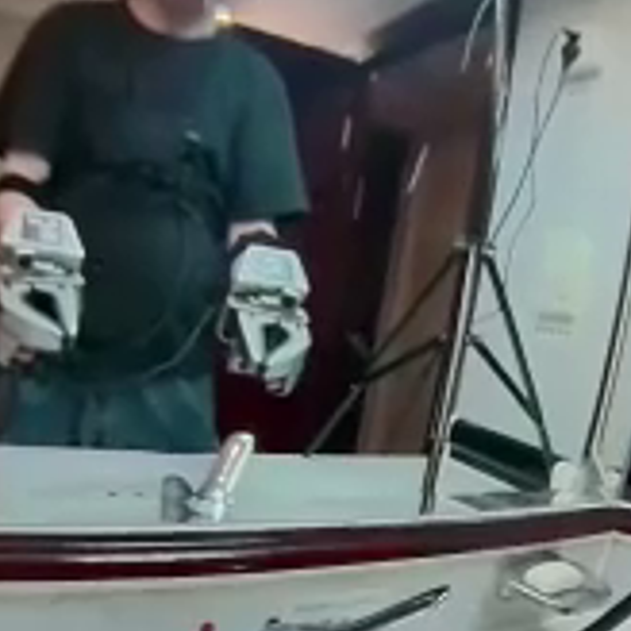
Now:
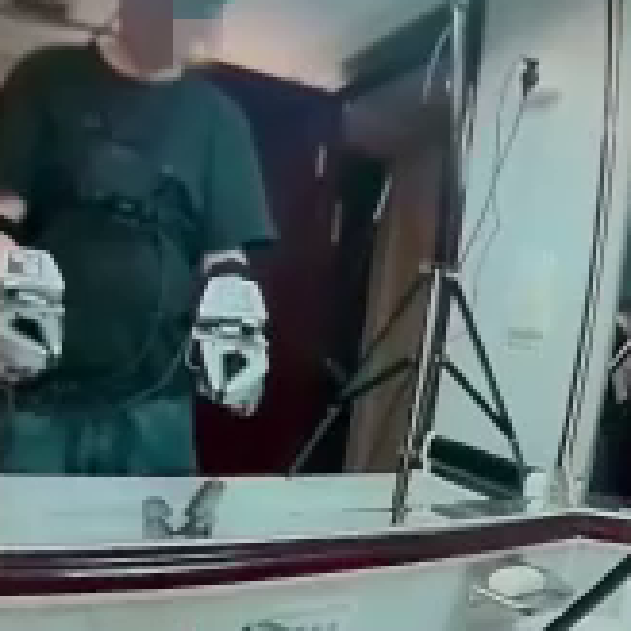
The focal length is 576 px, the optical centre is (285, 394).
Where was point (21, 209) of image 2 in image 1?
[43, 169]
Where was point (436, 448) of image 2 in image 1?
[458, 432]
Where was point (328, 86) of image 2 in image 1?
[355, 56]
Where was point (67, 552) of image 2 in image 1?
[80, 535]
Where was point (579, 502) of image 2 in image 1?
[614, 495]
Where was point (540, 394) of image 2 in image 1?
[571, 380]
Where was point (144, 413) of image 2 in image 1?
[155, 389]
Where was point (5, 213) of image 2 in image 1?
[26, 174]
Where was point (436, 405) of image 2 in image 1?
[462, 388]
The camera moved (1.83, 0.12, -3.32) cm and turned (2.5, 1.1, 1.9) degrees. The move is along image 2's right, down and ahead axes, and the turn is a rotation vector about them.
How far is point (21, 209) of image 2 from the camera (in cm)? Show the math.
Same point in image 1: (43, 169)
Lens distortion: too large to triangulate
Depth ≈ 85.5 cm
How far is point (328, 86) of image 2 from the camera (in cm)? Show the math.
Same point in image 1: (355, 56)
Lens distortion: too large to triangulate
Depth ≈ 191.7 cm
